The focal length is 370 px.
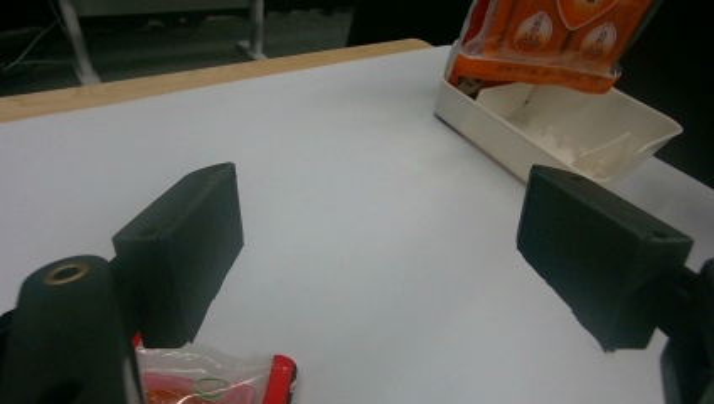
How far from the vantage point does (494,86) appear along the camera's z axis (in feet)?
1.459

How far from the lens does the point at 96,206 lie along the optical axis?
0.889 feet

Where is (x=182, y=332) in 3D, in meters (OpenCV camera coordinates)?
(-0.034, 0.025, 0.071)

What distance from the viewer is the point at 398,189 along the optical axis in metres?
0.359

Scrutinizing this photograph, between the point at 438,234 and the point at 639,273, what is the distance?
25.7 centimetres

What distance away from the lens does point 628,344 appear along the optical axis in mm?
74

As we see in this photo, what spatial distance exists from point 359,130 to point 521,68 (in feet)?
0.615

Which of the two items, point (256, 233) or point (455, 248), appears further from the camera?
point (455, 248)

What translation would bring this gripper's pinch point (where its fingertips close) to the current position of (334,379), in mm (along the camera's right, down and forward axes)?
(-18, 111, 111)

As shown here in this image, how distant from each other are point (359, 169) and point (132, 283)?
0.309m

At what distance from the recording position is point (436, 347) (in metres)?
0.247

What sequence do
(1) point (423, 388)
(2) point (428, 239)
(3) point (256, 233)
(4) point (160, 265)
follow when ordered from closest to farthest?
(4) point (160, 265) < (1) point (423, 388) < (3) point (256, 233) < (2) point (428, 239)

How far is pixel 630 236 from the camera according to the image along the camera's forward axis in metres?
0.069

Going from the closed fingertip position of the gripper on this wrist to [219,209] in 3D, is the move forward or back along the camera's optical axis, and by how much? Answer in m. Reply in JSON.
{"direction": "back", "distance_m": 0.022}

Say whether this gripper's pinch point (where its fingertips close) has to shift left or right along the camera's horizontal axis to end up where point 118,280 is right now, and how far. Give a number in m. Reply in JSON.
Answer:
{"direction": "left", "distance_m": 0.047}

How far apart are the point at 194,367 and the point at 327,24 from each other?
101.29 inches

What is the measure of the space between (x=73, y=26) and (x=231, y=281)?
157.9cm

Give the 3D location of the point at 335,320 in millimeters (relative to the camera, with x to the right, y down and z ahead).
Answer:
(-14, 80, 246)

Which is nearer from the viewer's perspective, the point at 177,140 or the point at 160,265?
the point at 160,265

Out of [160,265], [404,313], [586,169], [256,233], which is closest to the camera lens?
[160,265]

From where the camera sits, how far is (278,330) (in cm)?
23.3

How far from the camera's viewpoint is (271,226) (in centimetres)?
29.3

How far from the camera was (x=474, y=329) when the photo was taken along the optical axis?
0.864ft

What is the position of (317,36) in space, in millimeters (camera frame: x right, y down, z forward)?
(-245, -1031, 2259)

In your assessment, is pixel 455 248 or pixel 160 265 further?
pixel 455 248

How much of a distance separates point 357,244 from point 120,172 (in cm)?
20.5

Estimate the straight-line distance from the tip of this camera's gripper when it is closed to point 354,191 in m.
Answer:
0.235
